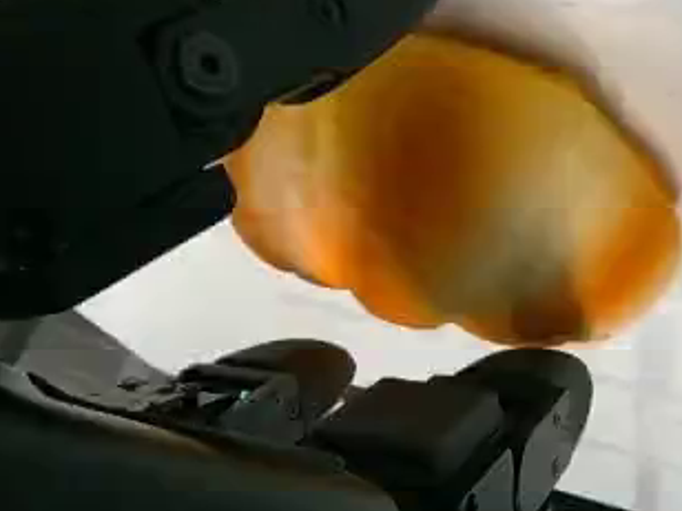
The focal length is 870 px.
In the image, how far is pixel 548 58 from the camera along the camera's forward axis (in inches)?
6.30

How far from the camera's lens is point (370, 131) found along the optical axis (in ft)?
0.537

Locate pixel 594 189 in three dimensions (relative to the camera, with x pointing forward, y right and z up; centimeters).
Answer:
(15.8, 4.7, 1.2)

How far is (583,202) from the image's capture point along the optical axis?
159 millimetres

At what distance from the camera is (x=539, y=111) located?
6.12 inches

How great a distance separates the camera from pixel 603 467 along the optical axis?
39.7cm

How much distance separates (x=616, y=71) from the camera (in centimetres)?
15.5

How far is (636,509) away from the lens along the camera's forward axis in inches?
17.33

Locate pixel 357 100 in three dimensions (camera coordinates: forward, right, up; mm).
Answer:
(163, 3, 29)

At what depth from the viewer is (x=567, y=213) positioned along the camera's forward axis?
0.159 metres

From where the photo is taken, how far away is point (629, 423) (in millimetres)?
326
